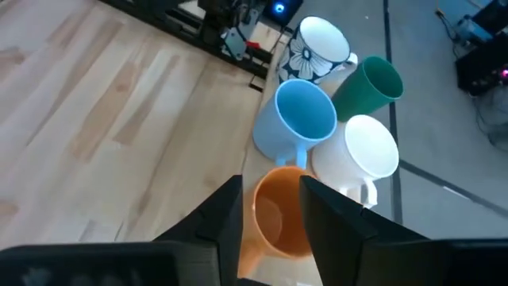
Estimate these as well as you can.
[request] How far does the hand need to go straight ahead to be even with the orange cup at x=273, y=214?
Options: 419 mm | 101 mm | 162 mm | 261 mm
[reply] 162 mm
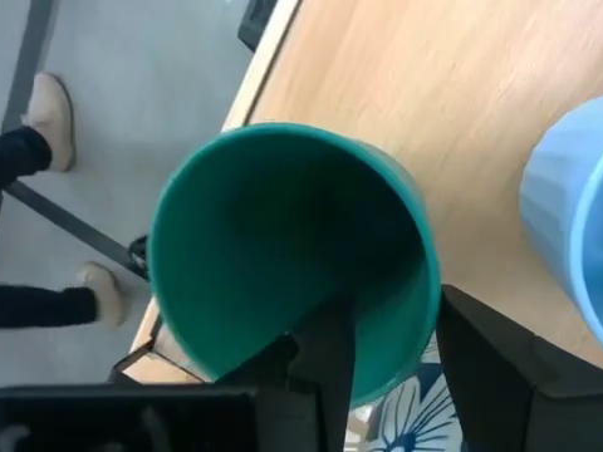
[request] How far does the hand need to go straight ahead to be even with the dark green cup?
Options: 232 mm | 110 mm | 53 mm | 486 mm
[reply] 53 mm
